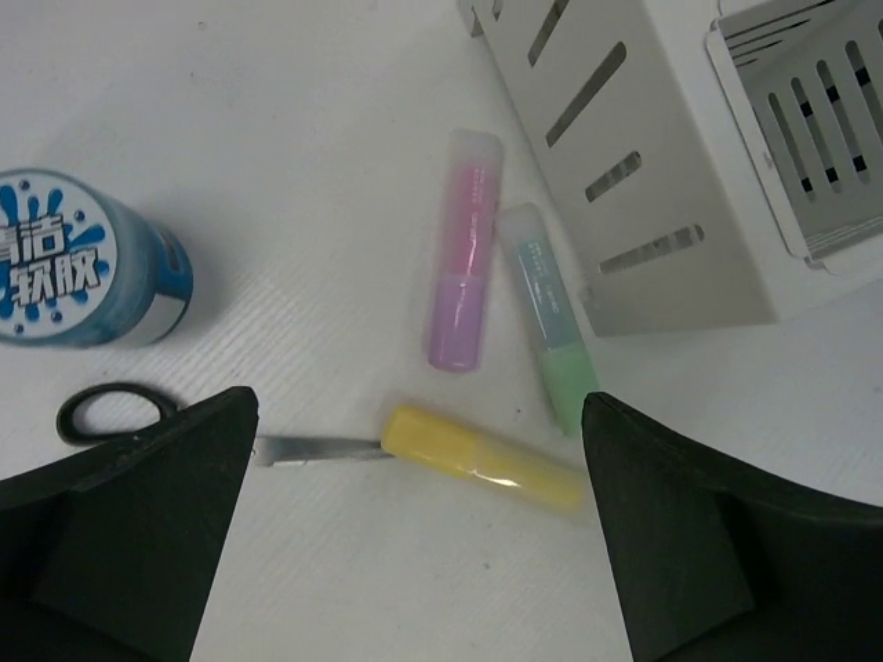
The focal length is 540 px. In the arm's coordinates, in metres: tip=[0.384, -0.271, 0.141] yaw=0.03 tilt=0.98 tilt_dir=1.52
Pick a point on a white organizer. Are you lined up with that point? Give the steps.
White organizer: at (707, 134)
Going straight down, the gripper lands at: (396, 394)
Error right in the image ≈ 0.079 m
Error up in the image ≈ 0.075 m
Image right, in the arm's axes = (cos(yaw), sin(yaw)) = (cos(0.03), sin(0.03)) = (1.000, 0.030)
Image up, in the arm's axes = (-sin(yaw), cos(yaw)) = (-0.030, 1.000)
Move = error right × image right + error up × image up = 0.079 × (1.000, 0.030) + 0.075 × (-0.030, 1.000) = (0.077, 0.077) m
New position = tip + move = (0.384, -0.271) + (0.077, 0.077) = (0.461, -0.194) m
Length of the move = √(0.077² + 0.077²) = 0.109 m
Lined up (within 0.02 m)? 0.109 ≥ 0.02, so no
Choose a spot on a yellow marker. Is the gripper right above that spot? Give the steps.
Yellow marker: at (421, 437)
Going straight down, the gripper lands at: (396, 394)
Error right in the image ≈ 0.010 m
Error up in the image ≈ -0.019 m
Image right, in the arm's axes = (cos(yaw), sin(yaw)) = (cos(0.03), sin(0.03)) = (1.000, 0.030)
Image up, in the arm's axes = (-sin(yaw), cos(yaw)) = (-0.030, 1.000)
Move = error right × image right + error up × image up = 0.010 × (1.000, 0.030) + (-0.019) × (-0.030, 1.000) = (0.011, -0.019) m
New position = tip + move = (0.384, -0.271) + (0.011, -0.019) = (0.395, -0.290) m
Length of the move = √(0.011² + (-0.019)²) = 0.022 m
Lined up (within 0.02 m)? 0.022 ≥ 0.02, so no
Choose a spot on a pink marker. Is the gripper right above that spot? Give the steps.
Pink marker: at (476, 152)
Going straight down, the gripper lands at: (396, 394)
Error right in the image ≈ 0.038 m
Error up in the image ≈ 0.120 m
Image right, in the arm's axes = (cos(yaw), sin(yaw)) = (cos(0.03), sin(0.03)) = (1.000, 0.030)
Image up, in the arm's axes = (-sin(yaw), cos(yaw)) = (-0.030, 1.000)
Move = error right × image right + error up × image up = 0.038 × (1.000, 0.030) + 0.120 × (-0.030, 1.000) = (0.034, 0.121) m
New position = tip + move = (0.384, -0.271) + (0.034, 0.121) = (0.418, -0.150) m
Length of the move = √(0.034² + 0.121²) = 0.126 m
Lined up (within 0.02 m)? 0.126 ≥ 0.02, so no
